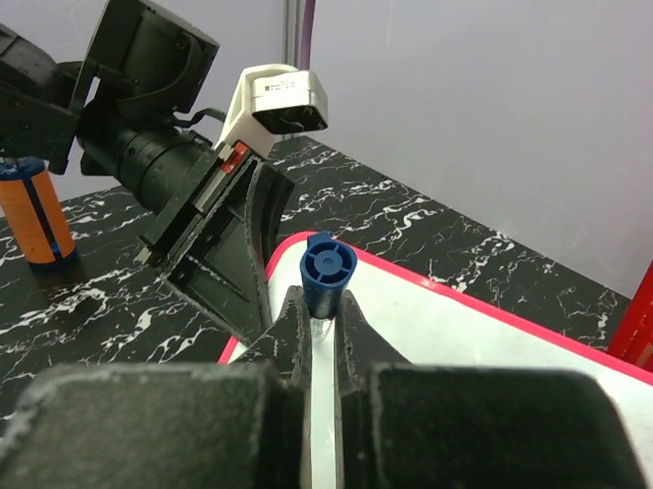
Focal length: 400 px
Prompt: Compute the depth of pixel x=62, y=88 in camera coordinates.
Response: It's 10.1 inches away.

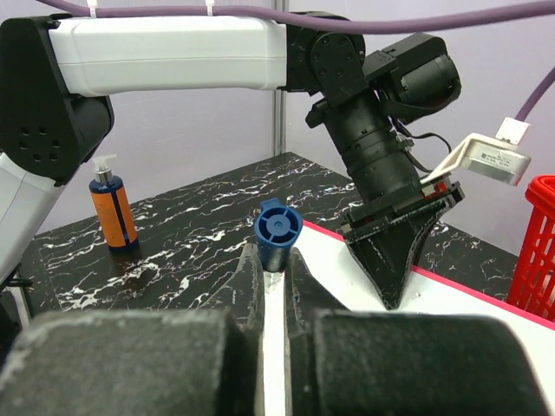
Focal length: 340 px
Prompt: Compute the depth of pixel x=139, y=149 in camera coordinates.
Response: It's 31.1 inches away.

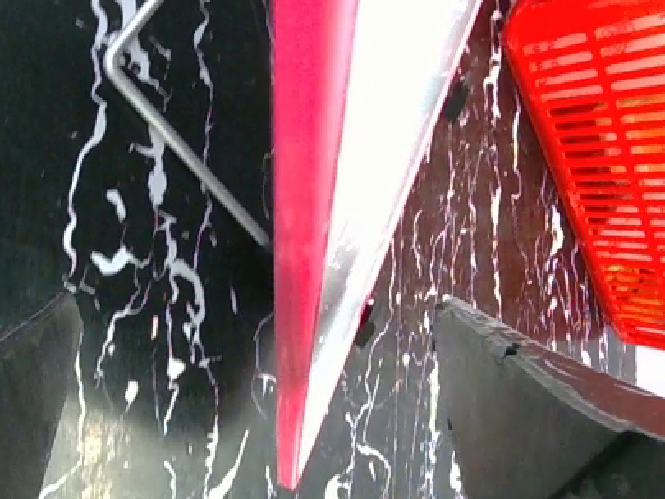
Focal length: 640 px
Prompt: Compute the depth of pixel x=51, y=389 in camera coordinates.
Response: It's 5.1 inches away.

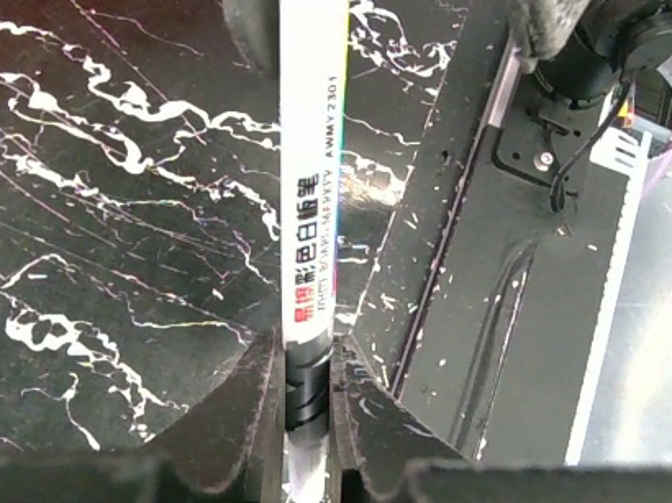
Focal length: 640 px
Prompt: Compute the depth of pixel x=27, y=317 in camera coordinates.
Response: It's 15.3 inches away.

